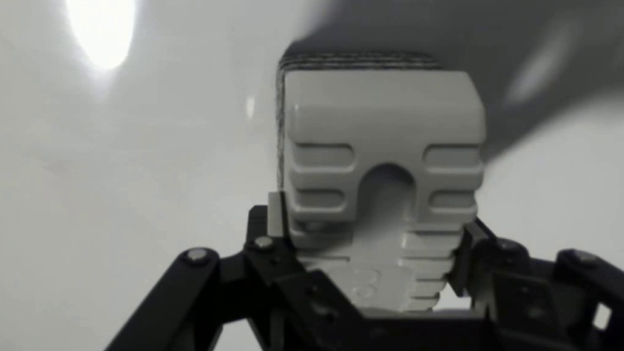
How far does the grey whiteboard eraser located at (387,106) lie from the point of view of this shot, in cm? roughly 12.2 centimetres
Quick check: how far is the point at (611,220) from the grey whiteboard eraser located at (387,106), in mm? roughly 172 millimetres
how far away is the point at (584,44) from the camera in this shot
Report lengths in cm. roughly 16.2 centimetres
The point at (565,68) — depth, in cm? roughly 16.9 centimetres
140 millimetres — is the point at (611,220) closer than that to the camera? no
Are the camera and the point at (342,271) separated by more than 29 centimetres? no
